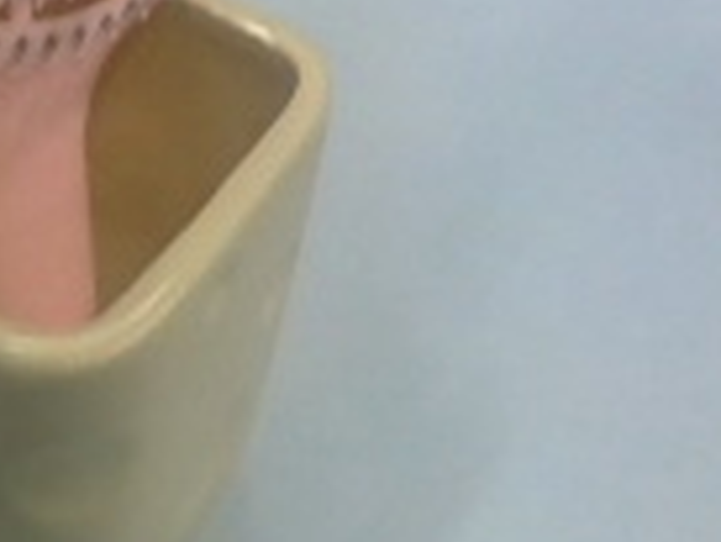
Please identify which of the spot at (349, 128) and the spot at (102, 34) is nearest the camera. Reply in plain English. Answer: The spot at (102, 34) is nearer the lens.
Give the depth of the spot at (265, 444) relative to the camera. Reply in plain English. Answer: Estimated at 10.5 inches.
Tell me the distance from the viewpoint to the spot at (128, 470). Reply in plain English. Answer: Estimated at 6.3 inches.
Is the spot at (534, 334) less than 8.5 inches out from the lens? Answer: no
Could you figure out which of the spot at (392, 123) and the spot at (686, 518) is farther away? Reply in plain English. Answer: The spot at (392, 123) is further away.
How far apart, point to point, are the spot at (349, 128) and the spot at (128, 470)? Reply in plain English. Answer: 7.7 inches or so.
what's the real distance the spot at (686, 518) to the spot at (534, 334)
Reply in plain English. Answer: I'd say 2.1 inches.
